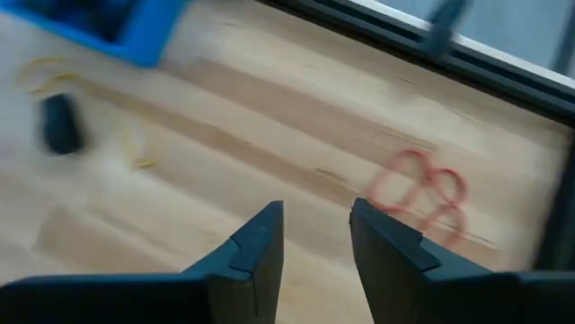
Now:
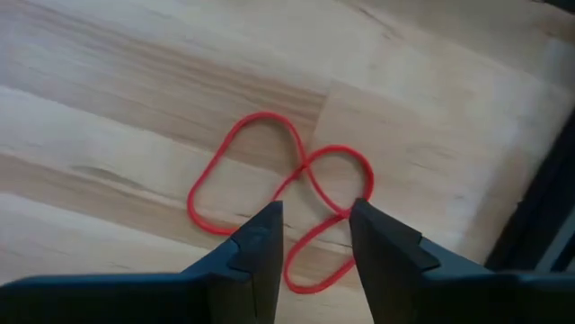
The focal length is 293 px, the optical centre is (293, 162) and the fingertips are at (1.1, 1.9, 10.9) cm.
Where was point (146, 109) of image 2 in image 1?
[355, 143]
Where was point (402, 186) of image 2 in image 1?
[482, 194]
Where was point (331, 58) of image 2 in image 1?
[440, 129]
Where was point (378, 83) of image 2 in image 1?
[462, 140]
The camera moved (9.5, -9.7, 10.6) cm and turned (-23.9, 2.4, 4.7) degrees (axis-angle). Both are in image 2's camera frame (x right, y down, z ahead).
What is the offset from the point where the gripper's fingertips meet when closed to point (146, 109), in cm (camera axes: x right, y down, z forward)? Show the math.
Same point in image 1: (355, 143)
Lens distortion: small
Corrected for the turn = (355, 143) rotated by (23.9, -2.4, -4.7) degrees = (342, 4)
Parallax in x = 342 - 146 = 196 px
Pixels from centre = 342 - 293 = 49 px
Depth = (focal length · move right - pixels from centre · move ahead) / parallax = (293 · 9.5 - 49 · 10.6) / 196 = (2783.5 - 519.4) / 196 = 2264.1 / 196 = 11.6 cm
Right of the camera = (x - centre x) · depth / focal length = (146 - 293) · 11.6 / 293 = -5.8 cm
Down from the camera = (y - centre y) · depth / focal length = (109 - 162) · 11.6 / 293 = -2.1 cm
Offset = (right, down, depth) - fingertips = (-5.8, -2.1, 11.6) - (1.1, 1.9, 10.9) = (-6.9, -4.0, 0.7) cm
If I closed now, would that point be between the fingertips? no
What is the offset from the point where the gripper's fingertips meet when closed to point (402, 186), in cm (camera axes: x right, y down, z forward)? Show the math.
Same point in image 1: (482, 194)
Lens distortion: small
Corrected for the turn = (482, 194) rotated by (23.9, -2.4, -4.7) degrees = (471, 54)
Parallax in y = 54 - 186 = -132 px
Pixels from centre = 54 - 162 = -108 px
Depth = (focal length · move down - pixels from centre · move ahead) / parallax = (293 · (-9.7) - (-108) · 10.6) / (-132) = (-2842.1 - (-1144.8)) / (-132) = -1697.3 / (-132) = 12.9 cm
Right of the camera = (x - centre x) · depth / focal length = (402 - 293) · 12.9 / 293 = 4.8 cm
Down from the camera = (y - centre y) · depth / focal length = (186 - 162) · 12.9 / 293 = 1.1 cm
Offset = (right, down, depth) - fingertips = (4.8, 1.1, 12.9) - (1.1, 1.9, 10.9) = (3.7, -0.8, 2.0) cm
If I closed now, would that point be between the fingertips? no
